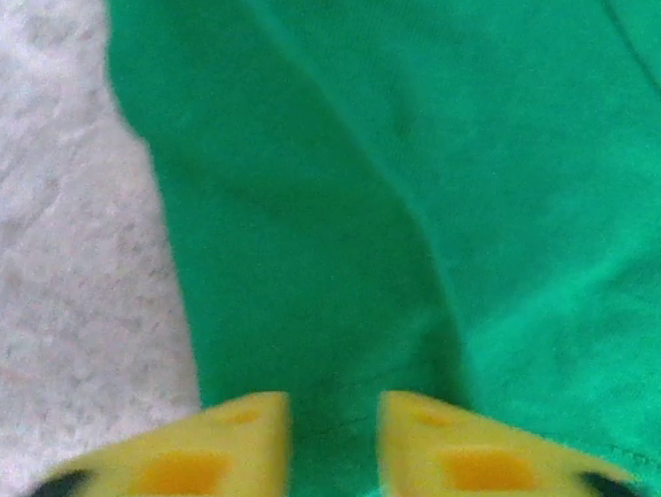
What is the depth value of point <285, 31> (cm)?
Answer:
Maybe 8.8 centimetres.
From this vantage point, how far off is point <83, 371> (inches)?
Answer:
Close to 4.1 inches.
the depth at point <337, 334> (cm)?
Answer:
10.7 centimetres or so.
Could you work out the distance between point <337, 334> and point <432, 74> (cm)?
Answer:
5.3 centimetres
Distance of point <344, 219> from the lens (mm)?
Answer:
It's 100 millimetres away.
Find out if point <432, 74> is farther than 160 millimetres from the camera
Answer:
No
